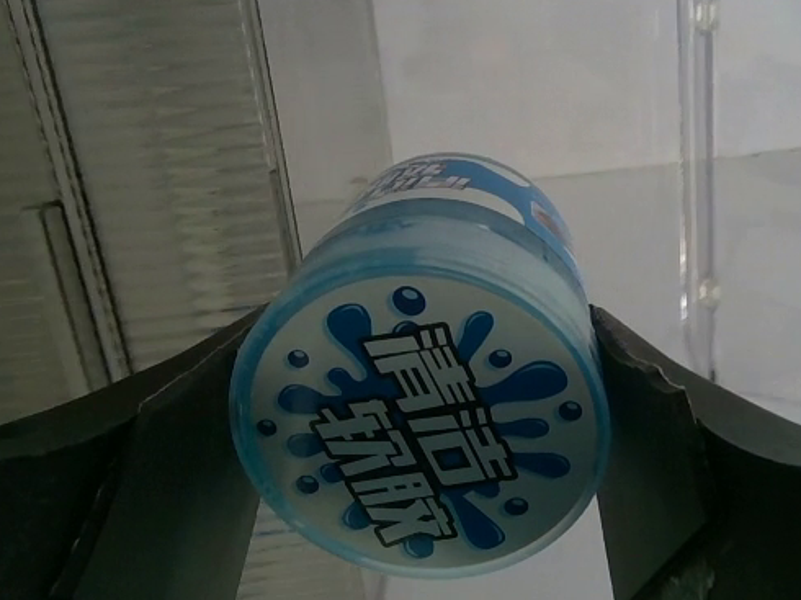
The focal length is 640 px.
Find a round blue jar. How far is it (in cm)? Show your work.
Position in the image: (420, 411)
Opposite edges: (302, 266), (590, 497)
Size in pixels = sqrt((590 - 302)^2 + (497 - 266)^2) = 369 px
True size: about 6.8 cm
Depth = focal length * true size / size in pixels = 640 * 6.8 / 369 = 11.8 cm
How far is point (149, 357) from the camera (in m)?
0.165
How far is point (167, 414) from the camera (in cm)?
9.0
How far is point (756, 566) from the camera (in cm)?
6.4
